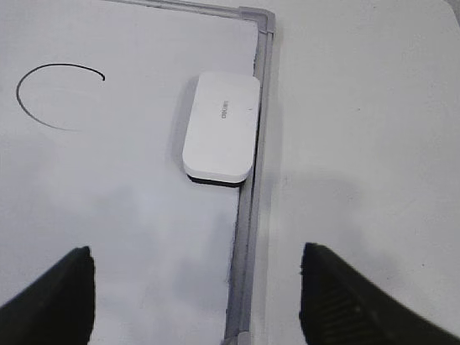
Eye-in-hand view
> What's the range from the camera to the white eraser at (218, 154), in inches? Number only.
14.0
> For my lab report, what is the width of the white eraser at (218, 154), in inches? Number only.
2.4
